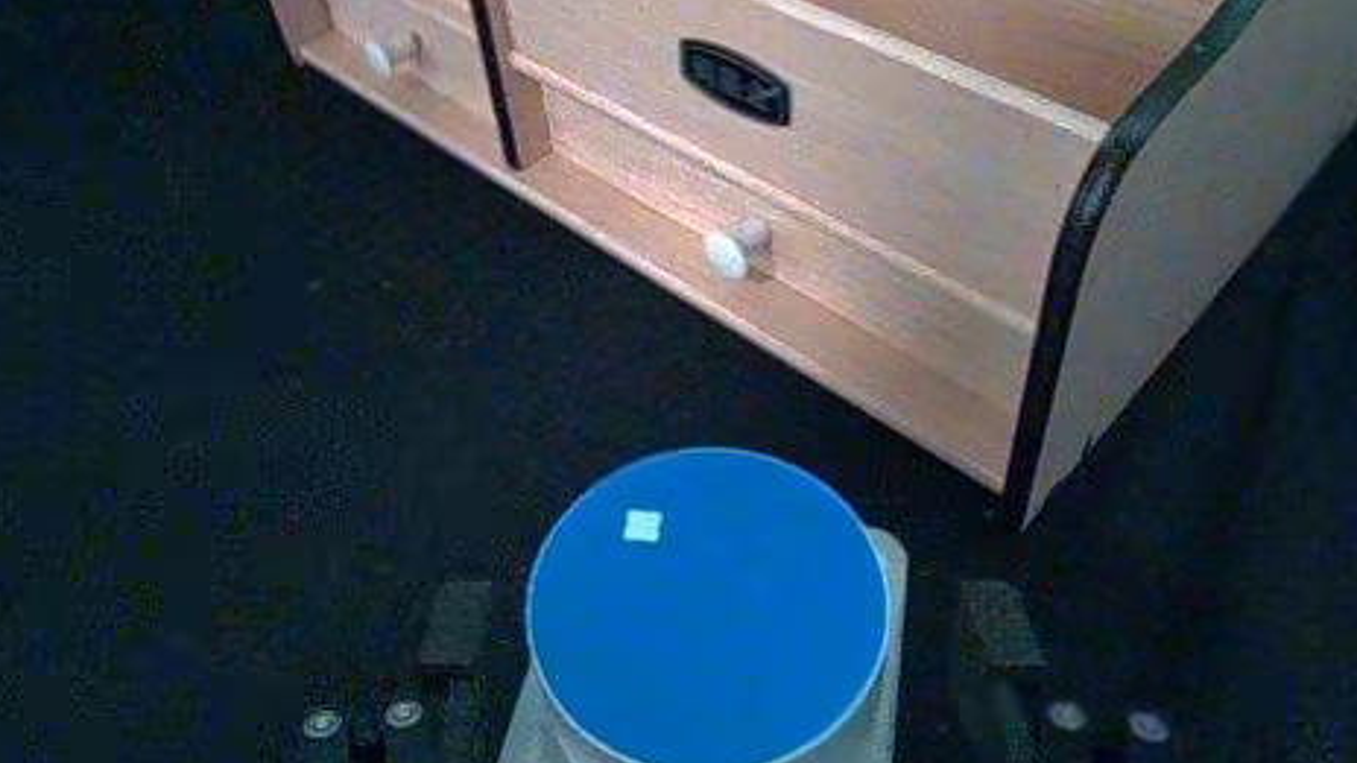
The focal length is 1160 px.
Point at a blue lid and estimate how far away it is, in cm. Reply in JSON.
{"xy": [709, 591], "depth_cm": 16.6}
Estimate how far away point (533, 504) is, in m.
0.250
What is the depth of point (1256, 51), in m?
0.202
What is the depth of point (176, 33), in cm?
40.6
